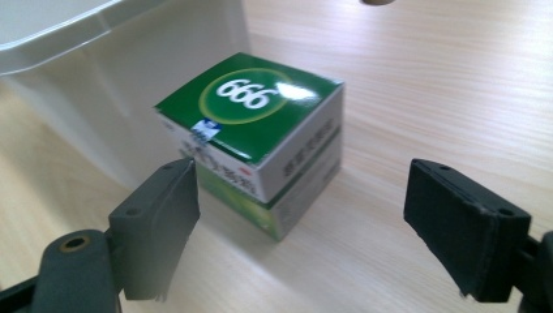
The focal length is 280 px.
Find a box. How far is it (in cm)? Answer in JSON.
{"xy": [252, 118], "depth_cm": 14.8}
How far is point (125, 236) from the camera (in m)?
0.064
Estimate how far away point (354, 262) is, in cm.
16.5
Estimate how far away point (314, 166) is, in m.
0.174
